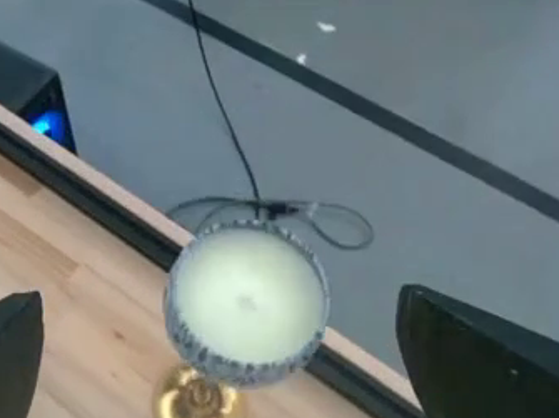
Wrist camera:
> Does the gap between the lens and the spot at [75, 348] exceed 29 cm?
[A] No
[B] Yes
B
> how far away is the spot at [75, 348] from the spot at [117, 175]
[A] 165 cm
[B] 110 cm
B
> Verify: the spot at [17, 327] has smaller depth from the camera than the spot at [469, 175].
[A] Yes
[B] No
A
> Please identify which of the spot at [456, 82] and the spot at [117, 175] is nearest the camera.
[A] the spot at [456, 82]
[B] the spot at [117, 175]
B
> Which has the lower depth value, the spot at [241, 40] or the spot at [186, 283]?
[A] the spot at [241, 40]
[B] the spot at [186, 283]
B
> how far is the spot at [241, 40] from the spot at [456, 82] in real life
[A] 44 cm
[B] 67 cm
B
